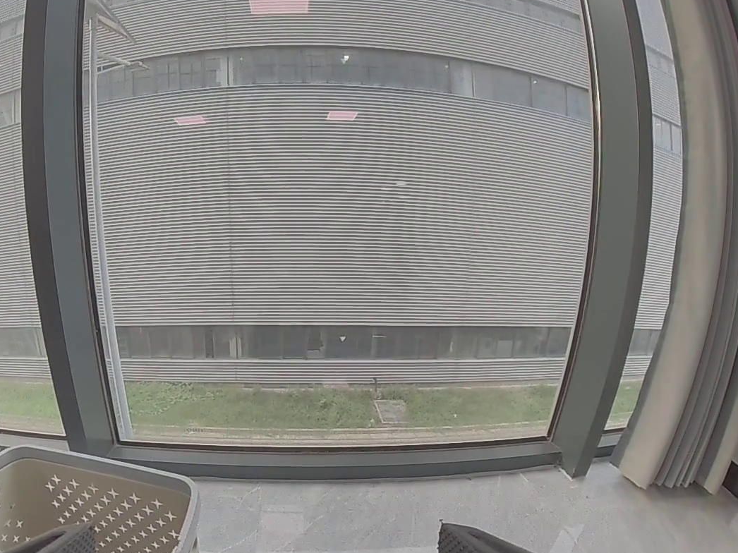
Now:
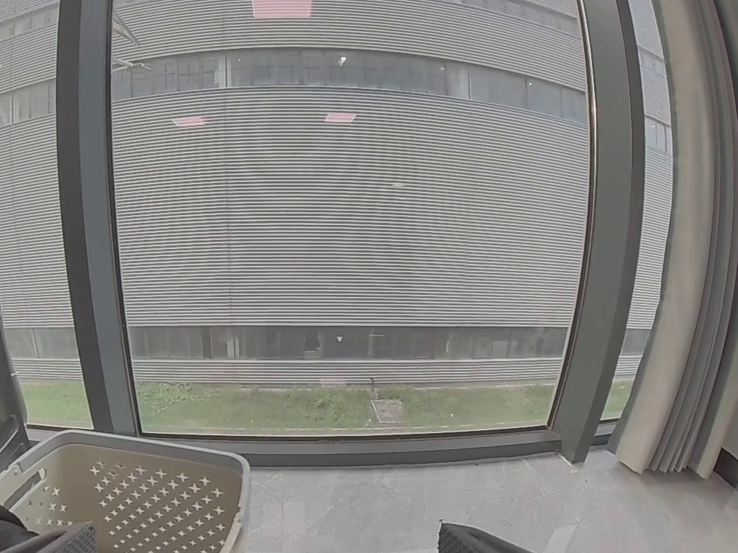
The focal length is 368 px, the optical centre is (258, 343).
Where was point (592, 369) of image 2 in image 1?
[595, 376]
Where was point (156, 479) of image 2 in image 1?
[109, 498]
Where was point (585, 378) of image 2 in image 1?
[589, 385]
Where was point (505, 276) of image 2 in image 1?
[502, 277]
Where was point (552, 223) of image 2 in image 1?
[554, 221]
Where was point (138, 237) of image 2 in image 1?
[110, 239]
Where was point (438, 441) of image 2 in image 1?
[429, 454]
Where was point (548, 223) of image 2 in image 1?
[549, 220]
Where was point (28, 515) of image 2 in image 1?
out of view
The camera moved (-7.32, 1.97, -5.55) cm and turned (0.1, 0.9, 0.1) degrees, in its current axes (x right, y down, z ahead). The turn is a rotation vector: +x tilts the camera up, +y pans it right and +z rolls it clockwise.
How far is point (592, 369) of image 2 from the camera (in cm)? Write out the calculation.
Same point in image 1: (595, 376)
Lens distortion: too large to triangulate
Depth by eye: about 87.5 cm
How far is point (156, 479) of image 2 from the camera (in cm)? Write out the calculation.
Same point in image 1: (109, 498)
Lens distortion: too large to triangulate
Depth by eye: about 59.5 cm
